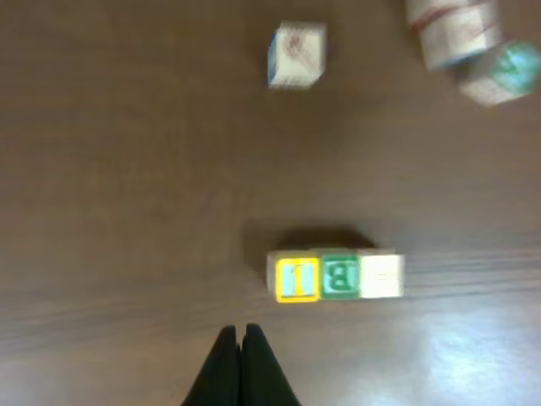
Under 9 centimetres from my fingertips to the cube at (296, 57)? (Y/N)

N

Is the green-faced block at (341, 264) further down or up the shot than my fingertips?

up

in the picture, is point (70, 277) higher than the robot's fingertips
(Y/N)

Y

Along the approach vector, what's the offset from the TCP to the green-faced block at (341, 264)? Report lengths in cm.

14.5 centimetres

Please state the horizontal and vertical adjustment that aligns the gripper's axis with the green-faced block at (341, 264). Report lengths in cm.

right by 6.5 centimetres / down by 7.4 centimetres

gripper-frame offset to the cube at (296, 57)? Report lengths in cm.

right by 3.3 centimetres / up by 5.4 centimetres / forward by 19.1 centimetres

